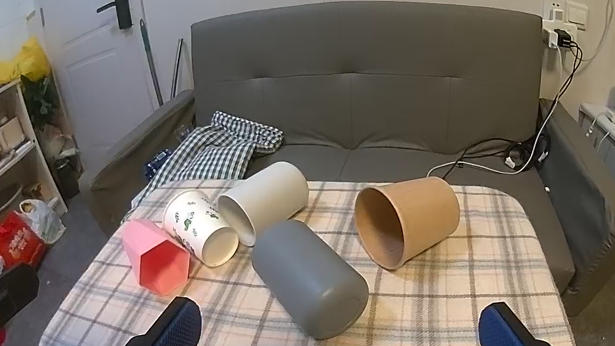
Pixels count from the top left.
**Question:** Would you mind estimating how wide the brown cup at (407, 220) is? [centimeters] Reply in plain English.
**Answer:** My estimate is 7.9 cm.

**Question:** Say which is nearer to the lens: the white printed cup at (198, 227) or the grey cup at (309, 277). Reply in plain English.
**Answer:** That would be the grey cup.

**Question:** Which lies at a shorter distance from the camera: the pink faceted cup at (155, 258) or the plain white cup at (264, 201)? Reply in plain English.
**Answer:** Should be the pink faceted cup.

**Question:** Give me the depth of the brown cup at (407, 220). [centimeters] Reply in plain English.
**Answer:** Around 30.6 cm.

